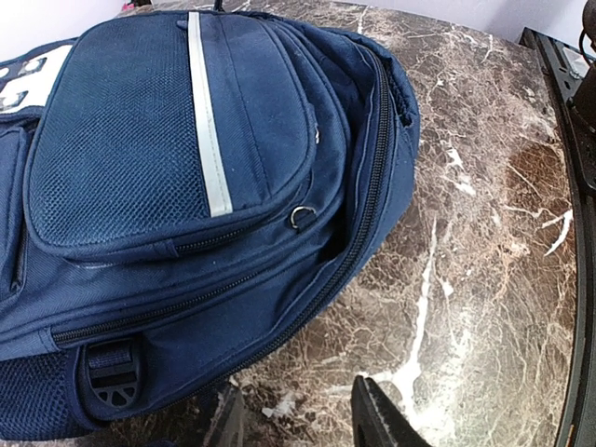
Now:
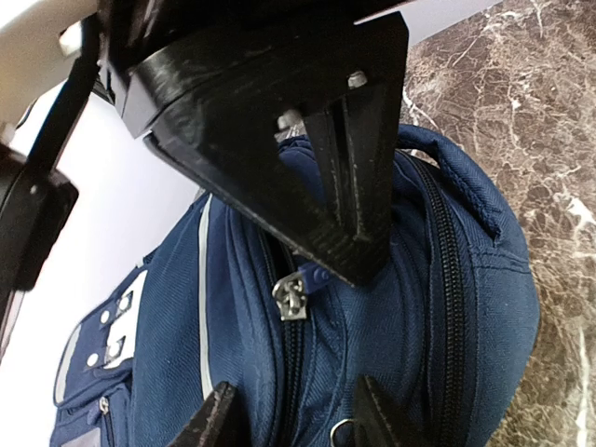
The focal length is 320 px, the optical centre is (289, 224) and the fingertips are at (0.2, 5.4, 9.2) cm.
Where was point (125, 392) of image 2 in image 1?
[21, 135]
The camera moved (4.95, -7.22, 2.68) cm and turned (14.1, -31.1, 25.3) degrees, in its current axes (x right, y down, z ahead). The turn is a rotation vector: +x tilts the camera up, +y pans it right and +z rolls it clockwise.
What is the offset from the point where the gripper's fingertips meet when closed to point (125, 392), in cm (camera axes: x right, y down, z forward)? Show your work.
In image 1: (21, 135)
Lens distortion: too large to triangulate
Estimated depth ≈ 18.6 cm
Right of the camera ≈ -11.8 cm
Down from the camera ≈ 12.0 cm
Offset = (right, down, depth) - fingertips = (-11.8, 12.0, 18.6) - (0.2, 5.4, 9.2) = (-12.0, 6.6, 9.4) cm
Between the fingers? no
